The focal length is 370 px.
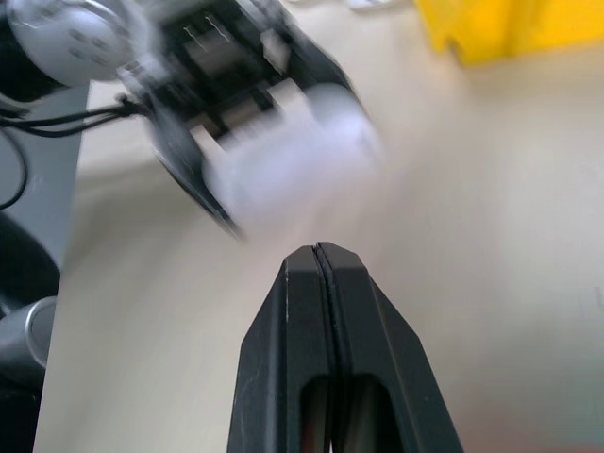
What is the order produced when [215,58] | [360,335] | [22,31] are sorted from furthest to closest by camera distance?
1. [22,31]
2. [215,58]
3. [360,335]

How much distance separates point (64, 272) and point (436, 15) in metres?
0.311

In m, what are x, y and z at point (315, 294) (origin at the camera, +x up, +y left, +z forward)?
(-0.013, -0.003, 0.070)

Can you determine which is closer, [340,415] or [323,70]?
[340,415]

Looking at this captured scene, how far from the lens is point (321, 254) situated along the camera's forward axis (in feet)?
0.285

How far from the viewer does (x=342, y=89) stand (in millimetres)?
169

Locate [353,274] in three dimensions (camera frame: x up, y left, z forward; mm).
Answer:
(-10, -11, 74)

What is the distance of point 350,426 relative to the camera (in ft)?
0.204

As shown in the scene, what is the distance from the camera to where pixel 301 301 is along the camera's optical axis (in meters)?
0.068

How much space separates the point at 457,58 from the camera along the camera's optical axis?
279 mm

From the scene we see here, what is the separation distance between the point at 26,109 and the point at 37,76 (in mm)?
36

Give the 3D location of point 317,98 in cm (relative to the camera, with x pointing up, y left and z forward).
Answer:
(5.7, -0.9, 16.7)

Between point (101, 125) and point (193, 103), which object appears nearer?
point (193, 103)

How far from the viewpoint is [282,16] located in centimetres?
17.2

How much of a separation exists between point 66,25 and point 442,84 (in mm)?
245

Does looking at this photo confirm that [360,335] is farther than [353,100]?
No

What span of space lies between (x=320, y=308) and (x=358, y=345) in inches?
0.40

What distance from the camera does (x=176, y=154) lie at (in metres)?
0.148

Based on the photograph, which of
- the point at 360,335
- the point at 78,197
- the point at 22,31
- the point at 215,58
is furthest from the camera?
the point at 78,197

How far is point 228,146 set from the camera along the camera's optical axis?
0.202 meters

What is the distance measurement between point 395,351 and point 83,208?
0.282m

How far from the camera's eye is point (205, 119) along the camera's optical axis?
0.597ft

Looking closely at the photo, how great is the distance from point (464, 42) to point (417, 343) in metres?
0.271
